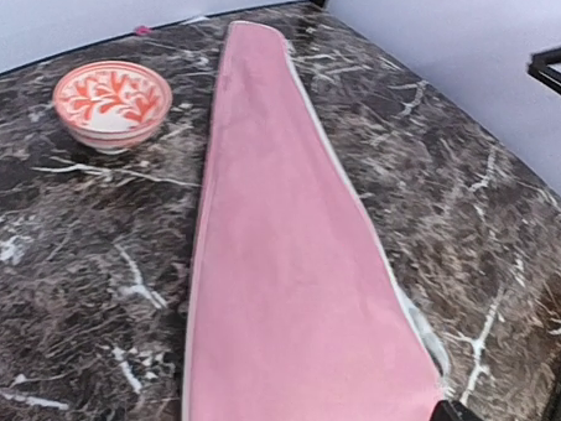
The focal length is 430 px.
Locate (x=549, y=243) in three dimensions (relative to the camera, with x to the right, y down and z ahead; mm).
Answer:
(397, 49, 542)

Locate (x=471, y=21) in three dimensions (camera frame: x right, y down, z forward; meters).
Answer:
(0.357, -0.351, 0.687)

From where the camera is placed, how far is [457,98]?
0.778m

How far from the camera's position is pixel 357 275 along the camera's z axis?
15.57 inches

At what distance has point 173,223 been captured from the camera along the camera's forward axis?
1.240ft

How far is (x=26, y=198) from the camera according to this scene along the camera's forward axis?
13.46 inches

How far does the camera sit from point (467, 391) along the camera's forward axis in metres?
0.353

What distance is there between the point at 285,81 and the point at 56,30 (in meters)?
0.323

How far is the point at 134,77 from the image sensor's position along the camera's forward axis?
16.37 inches

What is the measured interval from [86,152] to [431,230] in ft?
1.277

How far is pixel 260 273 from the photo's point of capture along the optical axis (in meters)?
0.364

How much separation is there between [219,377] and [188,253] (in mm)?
113

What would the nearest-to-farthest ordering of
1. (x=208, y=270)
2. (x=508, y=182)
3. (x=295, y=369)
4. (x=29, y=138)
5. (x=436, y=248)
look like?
(x=295, y=369), (x=208, y=270), (x=29, y=138), (x=436, y=248), (x=508, y=182)

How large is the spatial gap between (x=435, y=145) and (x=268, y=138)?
0.272 meters

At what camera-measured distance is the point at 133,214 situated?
370mm

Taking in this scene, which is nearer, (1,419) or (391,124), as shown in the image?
(1,419)

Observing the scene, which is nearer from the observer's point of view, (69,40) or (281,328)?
(281,328)

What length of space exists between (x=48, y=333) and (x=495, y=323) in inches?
17.11

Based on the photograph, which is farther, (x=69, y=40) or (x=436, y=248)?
(x=69, y=40)

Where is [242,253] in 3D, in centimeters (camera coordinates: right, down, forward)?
(-3.3, 3.7, 36.9)

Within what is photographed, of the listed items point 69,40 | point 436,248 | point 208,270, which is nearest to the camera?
point 208,270

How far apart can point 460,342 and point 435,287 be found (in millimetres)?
65

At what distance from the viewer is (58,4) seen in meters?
0.454
